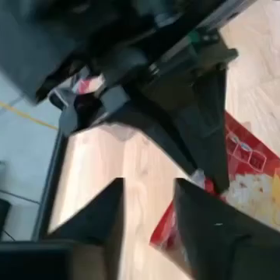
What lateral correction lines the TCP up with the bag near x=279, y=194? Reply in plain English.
About 81 mm to the right.
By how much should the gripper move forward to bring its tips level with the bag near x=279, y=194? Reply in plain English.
Roughly 33 mm ahead of the tips.
